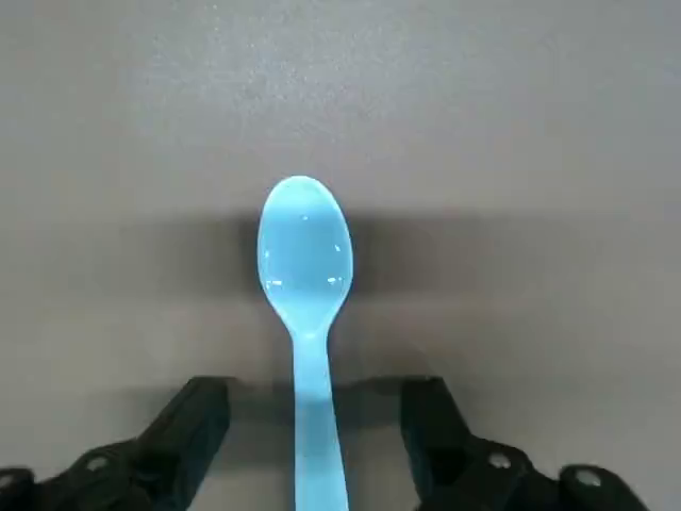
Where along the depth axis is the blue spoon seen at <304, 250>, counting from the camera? around 13.7 cm
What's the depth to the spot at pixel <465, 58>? around 12.8 cm
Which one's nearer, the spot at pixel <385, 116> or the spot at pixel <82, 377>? the spot at pixel <385, 116>
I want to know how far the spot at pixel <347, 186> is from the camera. around 13.7 cm
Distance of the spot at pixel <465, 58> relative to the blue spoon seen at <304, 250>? around 7.9 cm
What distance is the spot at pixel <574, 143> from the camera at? around 13.3 cm
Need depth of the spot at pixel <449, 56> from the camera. around 12.8 cm
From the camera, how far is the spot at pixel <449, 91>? around 13.0 cm
